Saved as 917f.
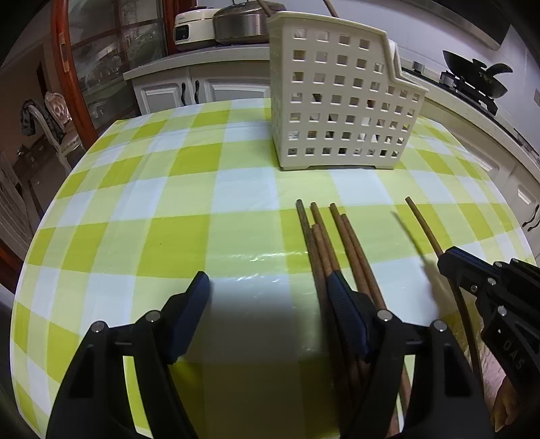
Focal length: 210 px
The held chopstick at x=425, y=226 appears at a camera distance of 5.3 inches.
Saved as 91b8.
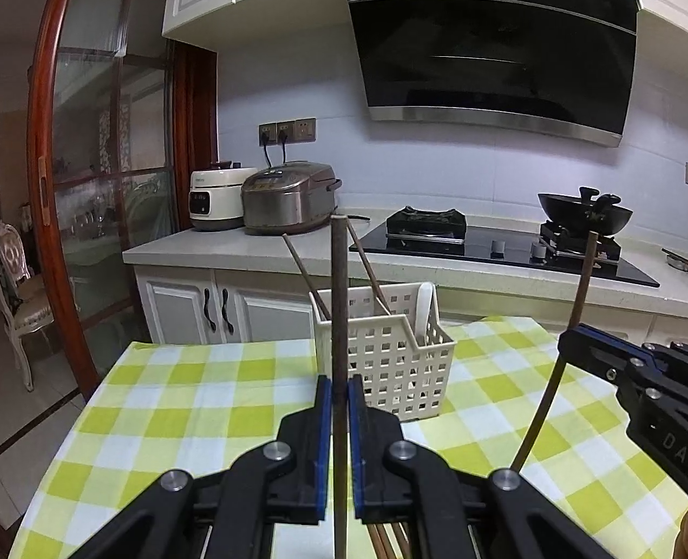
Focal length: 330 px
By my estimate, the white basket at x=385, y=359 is 13.2 inches from the camera.
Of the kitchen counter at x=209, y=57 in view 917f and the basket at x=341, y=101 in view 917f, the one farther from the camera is the kitchen counter.
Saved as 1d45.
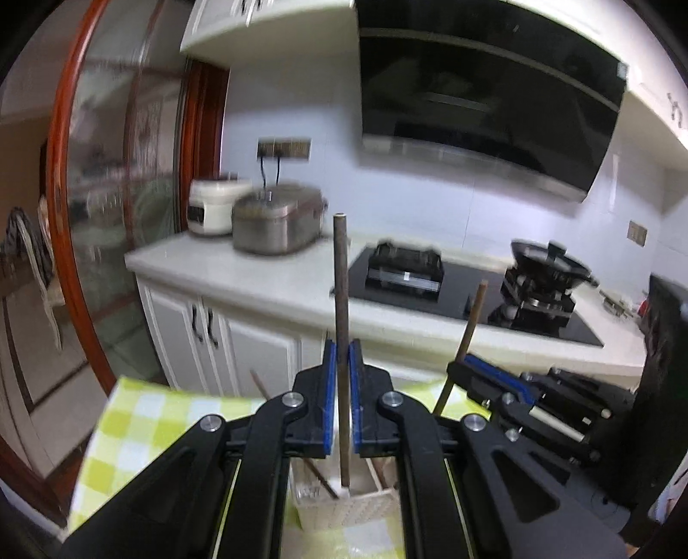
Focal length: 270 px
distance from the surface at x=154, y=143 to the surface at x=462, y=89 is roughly 48.6 inches
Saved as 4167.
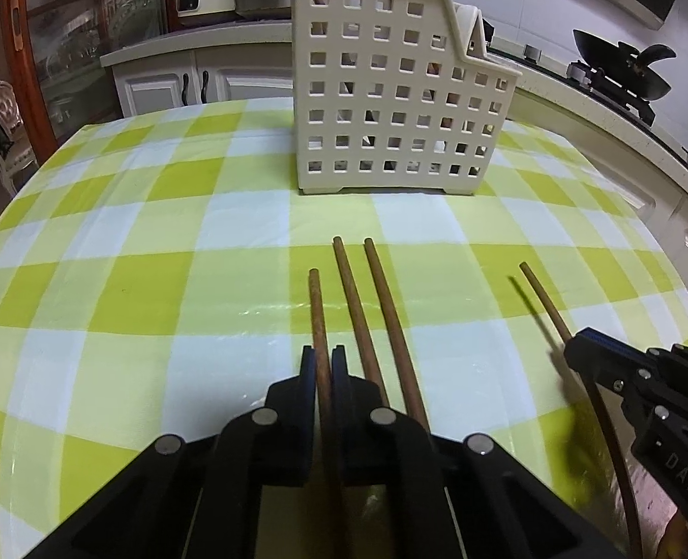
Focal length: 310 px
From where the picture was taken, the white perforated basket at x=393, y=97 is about 6.4 inches away.
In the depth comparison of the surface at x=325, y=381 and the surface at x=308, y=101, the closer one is the surface at x=325, y=381.
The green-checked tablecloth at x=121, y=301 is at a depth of 5.6 inches.
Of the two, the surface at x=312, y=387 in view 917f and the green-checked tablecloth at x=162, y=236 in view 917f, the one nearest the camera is the surface at x=312, y=387 in view 917f.
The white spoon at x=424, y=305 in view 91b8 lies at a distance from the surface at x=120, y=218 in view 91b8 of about 48.6 inches.
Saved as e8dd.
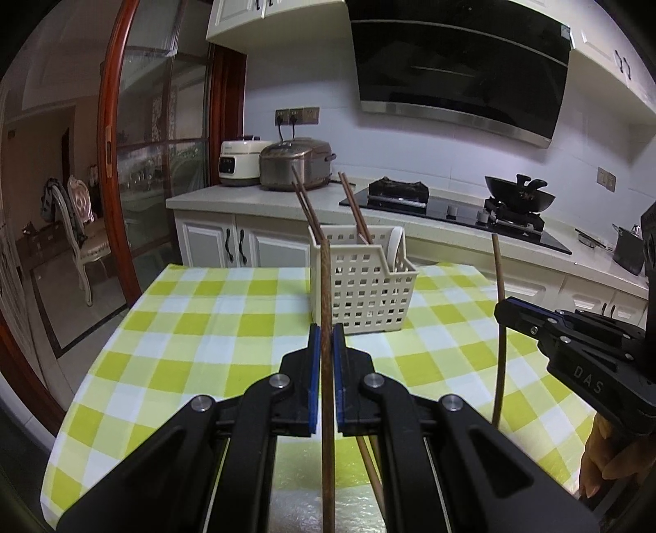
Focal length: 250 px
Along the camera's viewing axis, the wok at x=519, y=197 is 25.4 inches out.
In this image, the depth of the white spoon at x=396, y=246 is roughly 15.0 inches.
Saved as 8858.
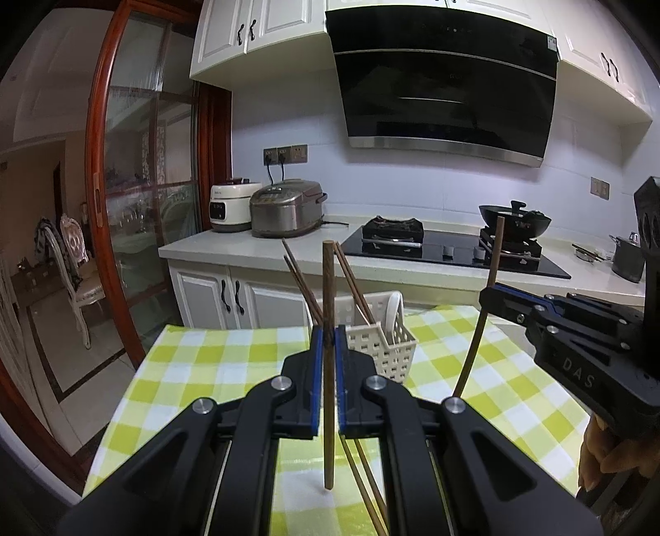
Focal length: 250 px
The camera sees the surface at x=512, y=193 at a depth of 37.4 inches.
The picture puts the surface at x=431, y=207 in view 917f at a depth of 7.0 inches.
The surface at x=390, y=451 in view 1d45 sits 2.6 inches from the camera.
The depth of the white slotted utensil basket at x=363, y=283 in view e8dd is 13.3 inches.
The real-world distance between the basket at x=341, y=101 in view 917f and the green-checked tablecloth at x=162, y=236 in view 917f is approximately 7.3 inches.
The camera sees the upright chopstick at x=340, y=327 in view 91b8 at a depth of 4.4 inches.
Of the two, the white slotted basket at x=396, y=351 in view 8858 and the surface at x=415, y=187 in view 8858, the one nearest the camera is the white slotted basket at x=396, y=351 in view 8858.
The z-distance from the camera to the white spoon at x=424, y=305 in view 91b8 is 15.3 inches.
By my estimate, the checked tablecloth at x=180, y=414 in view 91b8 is 14.8 inches from the camera.
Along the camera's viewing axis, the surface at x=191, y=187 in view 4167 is 8.4 inches out.
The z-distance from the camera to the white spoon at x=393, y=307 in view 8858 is 14.9 inches.
